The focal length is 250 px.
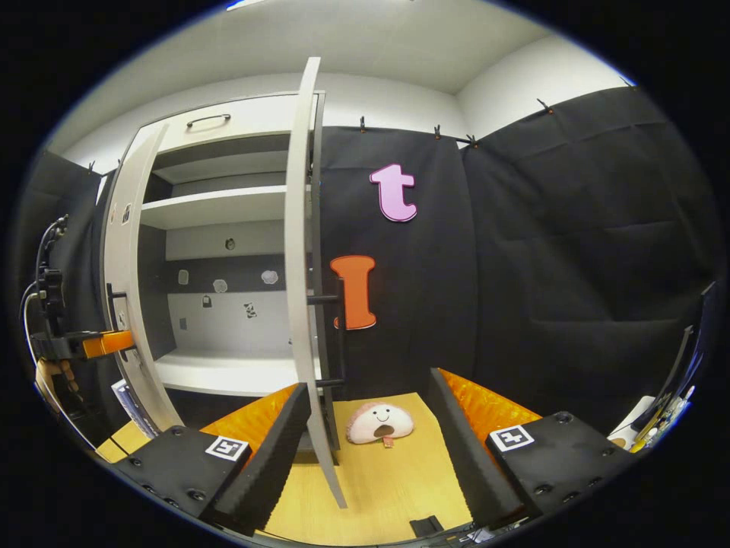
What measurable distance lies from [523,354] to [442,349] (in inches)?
6.34

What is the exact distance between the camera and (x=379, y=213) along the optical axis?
1.371 ft

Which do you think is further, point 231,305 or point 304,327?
point 231,305

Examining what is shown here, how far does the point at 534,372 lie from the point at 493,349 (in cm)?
10.4

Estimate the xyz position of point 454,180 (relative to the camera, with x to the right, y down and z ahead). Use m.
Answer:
(0.186, -0.221, 0.450)

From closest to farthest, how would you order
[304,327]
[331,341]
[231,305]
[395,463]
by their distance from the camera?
[304,327] < [395,463] < [231,305] < [331,341]

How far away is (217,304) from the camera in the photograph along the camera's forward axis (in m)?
0.28

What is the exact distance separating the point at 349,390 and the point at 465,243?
1.266 feet

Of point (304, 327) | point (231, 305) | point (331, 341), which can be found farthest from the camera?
point (331, 341)

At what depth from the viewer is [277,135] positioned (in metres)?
0.18

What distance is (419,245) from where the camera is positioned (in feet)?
1.42

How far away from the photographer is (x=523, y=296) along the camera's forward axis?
0.37 meters

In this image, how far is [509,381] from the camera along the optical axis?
1.211ft

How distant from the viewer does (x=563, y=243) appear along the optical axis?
29.7cm

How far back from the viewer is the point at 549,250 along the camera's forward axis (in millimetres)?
323

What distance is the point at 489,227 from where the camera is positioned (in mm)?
434

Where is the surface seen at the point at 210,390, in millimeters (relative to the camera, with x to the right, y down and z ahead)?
(-145, 122, 169)

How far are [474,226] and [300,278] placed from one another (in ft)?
1.52

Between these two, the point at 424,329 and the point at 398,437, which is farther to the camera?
the point at 424,329

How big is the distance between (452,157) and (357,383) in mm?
560

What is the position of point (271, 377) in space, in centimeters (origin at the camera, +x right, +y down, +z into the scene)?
(-9.6, 11.9, 21.4)

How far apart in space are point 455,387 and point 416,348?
0.34 m

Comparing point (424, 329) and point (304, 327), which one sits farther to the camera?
point (424, 329)
